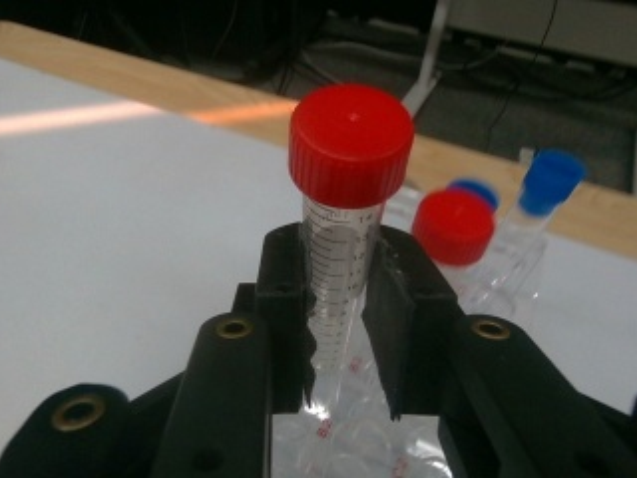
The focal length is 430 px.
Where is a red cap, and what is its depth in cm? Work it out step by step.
Pixel: (351, 132)
Opposite edges: (346, 208), (355, 85)
Size in pixels = √((355 − 346)² + (208 − 85)²) = 123 px
True size ≈ 1.7 cm
Depth = focal length × true size ÷ size in pixels = 430 × 1.7 ÷ 123 = 5.9 cm
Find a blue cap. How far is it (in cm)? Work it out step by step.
Pixel: (554, 178)
Opposite edges: (526, 209), (569, 154)
Size in pixels = √((569 − 526)² + (209 − 154)²) = 70 px
True size ≈ 2.3 cm
Depth = focal length × true size ÷ size in pixels = 430 × 2.3 ÷ 70 = 14.1 cm
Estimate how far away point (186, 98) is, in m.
0.431
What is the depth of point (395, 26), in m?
1.991
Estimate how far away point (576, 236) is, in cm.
31.1
